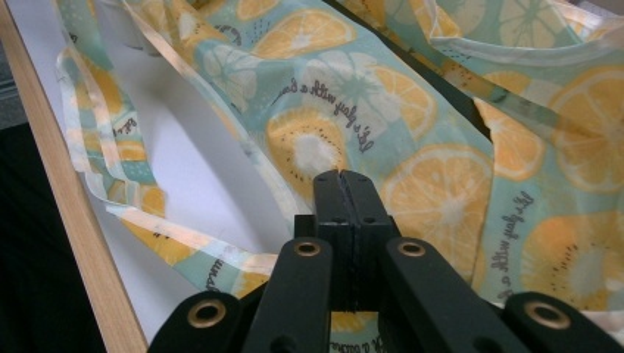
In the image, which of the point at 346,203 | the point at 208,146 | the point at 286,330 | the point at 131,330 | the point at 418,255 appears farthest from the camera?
the point at 208,146

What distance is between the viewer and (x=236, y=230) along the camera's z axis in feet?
0.573

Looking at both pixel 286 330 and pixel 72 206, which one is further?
pixel 72 206

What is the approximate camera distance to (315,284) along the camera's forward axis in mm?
61

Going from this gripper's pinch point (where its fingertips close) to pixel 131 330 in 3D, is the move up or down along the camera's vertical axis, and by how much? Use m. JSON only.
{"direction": "down", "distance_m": 0.060}

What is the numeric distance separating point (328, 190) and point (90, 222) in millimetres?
143

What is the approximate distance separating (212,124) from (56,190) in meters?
0.097

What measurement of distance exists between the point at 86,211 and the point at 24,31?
18.0 cm

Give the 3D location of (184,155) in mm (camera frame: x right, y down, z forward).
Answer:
(-79, -14, 199)

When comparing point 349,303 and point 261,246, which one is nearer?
point 349,303

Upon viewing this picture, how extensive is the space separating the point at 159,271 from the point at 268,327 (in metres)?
0.130

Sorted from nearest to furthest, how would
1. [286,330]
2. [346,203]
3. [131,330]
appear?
[286,330], [346,203], [131,330]

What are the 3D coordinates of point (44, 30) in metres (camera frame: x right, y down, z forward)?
(-0.209, -0.116, 0.250)

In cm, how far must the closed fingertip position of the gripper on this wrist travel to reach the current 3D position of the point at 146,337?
11.0

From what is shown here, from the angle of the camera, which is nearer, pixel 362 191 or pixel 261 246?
pixel 362 191

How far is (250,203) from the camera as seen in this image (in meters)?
0.182

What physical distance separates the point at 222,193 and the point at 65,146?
0.341 ft

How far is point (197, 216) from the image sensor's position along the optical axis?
0.178 metres

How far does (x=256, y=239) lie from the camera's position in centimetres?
17.2

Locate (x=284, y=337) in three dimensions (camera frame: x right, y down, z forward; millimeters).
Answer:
(-4, 25, 49)

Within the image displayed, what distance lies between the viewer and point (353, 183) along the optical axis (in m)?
0.107

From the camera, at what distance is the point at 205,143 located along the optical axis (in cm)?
20.3

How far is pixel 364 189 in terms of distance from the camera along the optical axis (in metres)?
0.101

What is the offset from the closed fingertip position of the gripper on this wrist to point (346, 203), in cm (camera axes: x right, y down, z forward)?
(0.2, 0.0, -1.9)

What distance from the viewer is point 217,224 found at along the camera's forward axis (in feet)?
0.577

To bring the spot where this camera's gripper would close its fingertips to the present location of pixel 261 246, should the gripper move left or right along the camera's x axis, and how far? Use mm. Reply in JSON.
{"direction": "left", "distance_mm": 35}

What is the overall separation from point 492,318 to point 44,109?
266 millimetres
